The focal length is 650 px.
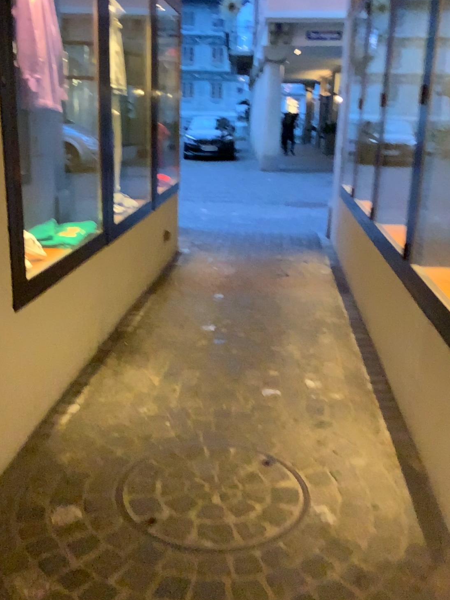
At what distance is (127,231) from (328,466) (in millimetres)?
2206

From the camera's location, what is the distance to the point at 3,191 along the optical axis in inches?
87.9

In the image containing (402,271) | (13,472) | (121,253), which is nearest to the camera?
(13,472)

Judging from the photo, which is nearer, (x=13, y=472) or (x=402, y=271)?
(x=13, y=472)

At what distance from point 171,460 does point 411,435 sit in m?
0.92

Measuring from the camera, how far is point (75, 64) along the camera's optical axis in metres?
3.36

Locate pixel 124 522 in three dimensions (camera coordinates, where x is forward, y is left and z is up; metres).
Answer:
(2.06, 0.32, -0.70)

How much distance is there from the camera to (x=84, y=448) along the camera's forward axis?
2515 mm

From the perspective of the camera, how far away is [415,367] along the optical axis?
2.46 metres

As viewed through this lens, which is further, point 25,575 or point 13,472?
point 13,472

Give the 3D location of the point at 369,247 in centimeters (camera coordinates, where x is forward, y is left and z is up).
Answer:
(346, -76, 28)

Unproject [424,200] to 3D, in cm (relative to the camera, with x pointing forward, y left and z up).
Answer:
(288, -88, 44)

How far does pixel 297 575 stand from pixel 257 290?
294cm

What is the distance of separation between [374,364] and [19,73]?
7.20 feet

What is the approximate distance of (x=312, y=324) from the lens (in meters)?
3.99

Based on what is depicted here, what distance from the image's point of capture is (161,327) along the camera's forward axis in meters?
3.94

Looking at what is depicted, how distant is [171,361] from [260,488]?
49.1 inches

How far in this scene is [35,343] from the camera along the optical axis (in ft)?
8.65

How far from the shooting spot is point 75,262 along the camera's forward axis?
10.3ft

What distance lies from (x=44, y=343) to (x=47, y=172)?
1088 millimetres

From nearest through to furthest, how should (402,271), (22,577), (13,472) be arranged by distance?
(22,577) → (13,472) → (402,271)

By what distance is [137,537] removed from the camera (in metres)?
1.99

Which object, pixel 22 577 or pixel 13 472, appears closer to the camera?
pixel 22 577
